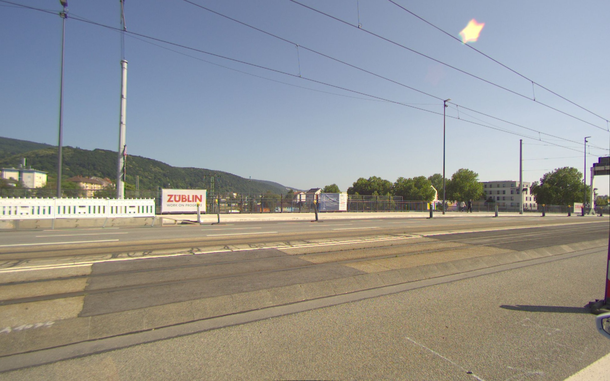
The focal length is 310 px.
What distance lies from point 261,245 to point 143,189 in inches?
799

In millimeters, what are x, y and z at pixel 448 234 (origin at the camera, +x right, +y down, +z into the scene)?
(4791, 1352, 10608)

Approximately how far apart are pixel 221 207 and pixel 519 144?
40085 millimetres

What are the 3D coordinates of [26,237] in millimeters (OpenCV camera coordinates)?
(-9441, 1446, 10520)

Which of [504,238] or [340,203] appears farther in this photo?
[340,203]

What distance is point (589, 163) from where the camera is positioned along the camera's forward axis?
53.2m

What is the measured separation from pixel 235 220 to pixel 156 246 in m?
13.0

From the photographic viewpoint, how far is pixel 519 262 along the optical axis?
22.9 feet

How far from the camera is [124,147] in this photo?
1965cm

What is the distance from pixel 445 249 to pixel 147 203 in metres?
15.2

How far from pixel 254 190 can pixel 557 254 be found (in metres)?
23.7

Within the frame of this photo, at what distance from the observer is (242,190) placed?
28.1 metres

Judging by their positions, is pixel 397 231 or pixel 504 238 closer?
pixel 504 238

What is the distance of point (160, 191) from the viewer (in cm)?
2461

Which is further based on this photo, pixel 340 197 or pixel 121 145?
pixel 340 197

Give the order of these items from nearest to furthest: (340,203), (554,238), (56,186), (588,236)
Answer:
1. (554,238)
2. (588,236)
3. (56,186)
4. (340,203)

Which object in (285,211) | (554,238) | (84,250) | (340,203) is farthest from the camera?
(340,203)

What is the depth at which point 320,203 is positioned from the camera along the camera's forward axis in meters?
32.0

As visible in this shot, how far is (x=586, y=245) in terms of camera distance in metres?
9.58

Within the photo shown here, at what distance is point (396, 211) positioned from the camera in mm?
32520

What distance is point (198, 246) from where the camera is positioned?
776 centimetres

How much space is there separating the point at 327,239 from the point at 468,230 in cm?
582

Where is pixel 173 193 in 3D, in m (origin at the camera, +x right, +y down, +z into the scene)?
(-10.70, 0.08, 25.10)
